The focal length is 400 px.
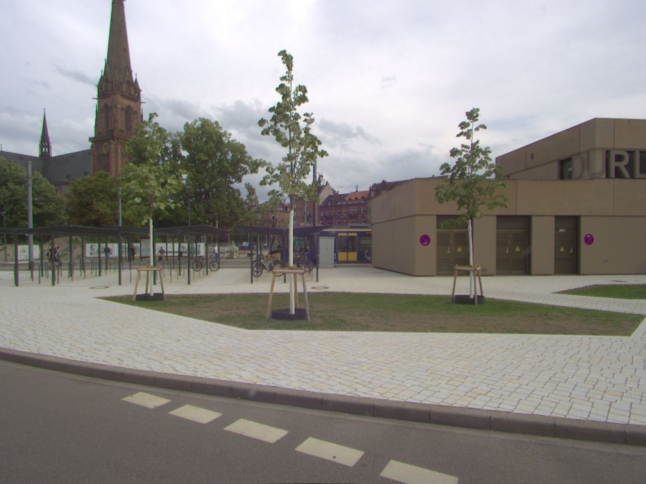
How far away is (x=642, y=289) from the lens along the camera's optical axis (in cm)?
1578

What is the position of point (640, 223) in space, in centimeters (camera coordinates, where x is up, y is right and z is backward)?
(90, 1580, -2030)

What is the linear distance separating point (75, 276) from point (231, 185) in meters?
45.5

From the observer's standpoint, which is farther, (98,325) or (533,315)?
(533,315)

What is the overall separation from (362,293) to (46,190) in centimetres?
7316

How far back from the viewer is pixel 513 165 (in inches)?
1062

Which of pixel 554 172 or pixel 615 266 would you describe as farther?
pixel 554 172

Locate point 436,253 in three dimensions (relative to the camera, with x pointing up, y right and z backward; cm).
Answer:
(-54, 542, -1915)

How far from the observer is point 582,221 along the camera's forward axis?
19985 mm

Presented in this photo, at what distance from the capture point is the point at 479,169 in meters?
12.2

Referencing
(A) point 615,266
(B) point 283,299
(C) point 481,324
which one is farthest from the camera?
(A) point 615,266

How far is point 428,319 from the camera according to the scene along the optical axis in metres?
9.40

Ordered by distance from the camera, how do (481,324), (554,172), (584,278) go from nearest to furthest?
(481,324), (584,278), (554,172)

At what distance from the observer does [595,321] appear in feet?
29.1

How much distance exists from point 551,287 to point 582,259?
583cm

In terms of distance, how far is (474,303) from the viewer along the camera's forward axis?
1197 centimetres

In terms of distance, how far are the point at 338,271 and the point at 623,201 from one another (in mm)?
14939

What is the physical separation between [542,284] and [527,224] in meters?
4.46

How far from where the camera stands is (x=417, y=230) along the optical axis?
19068mm

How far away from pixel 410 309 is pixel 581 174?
1540 centimetres

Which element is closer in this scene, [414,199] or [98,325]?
[98,325]

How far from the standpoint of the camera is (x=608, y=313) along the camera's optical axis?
32.5ft

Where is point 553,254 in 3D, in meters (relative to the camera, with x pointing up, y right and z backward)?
(-0.61, 11.29, -19.78)
